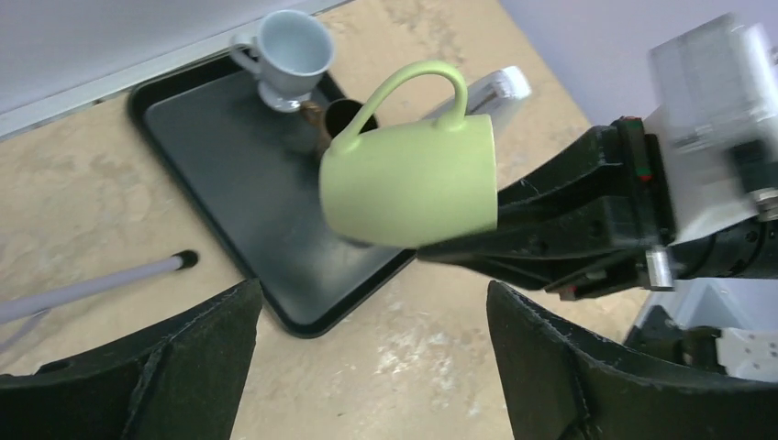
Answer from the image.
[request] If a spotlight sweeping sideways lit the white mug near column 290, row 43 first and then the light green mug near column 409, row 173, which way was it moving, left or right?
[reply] right
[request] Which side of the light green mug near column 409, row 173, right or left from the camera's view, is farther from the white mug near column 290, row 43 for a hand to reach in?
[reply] right
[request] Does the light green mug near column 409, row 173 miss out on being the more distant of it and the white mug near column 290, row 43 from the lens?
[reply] yes
